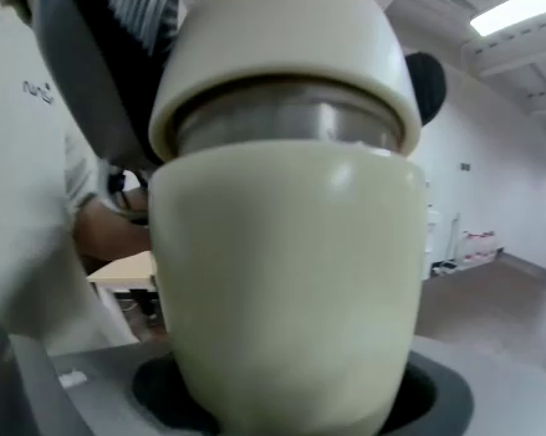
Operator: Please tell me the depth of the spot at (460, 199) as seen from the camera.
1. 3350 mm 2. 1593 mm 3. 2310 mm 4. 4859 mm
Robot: 2.
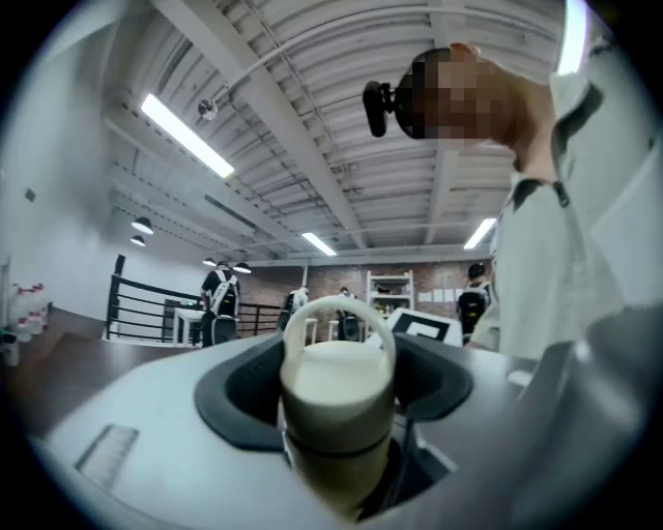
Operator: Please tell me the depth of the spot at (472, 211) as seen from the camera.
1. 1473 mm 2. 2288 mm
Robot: 2.
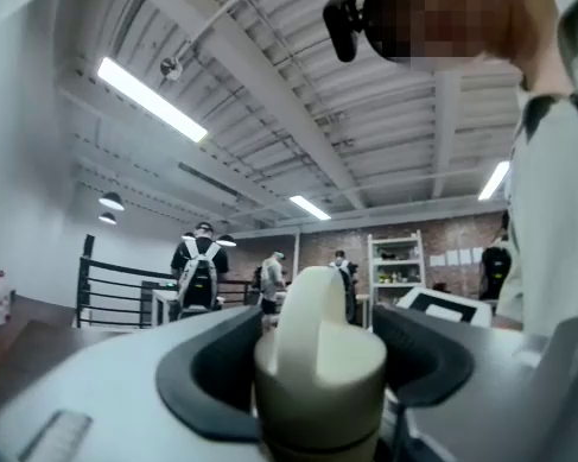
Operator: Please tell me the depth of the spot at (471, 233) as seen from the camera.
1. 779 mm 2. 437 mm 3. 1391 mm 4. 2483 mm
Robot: 4.
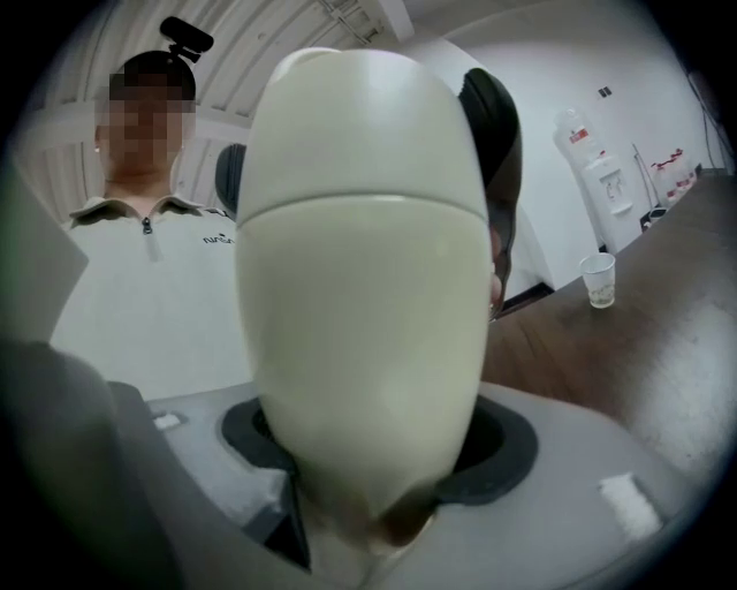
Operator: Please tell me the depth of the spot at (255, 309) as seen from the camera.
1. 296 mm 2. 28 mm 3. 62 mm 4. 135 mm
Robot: 3.
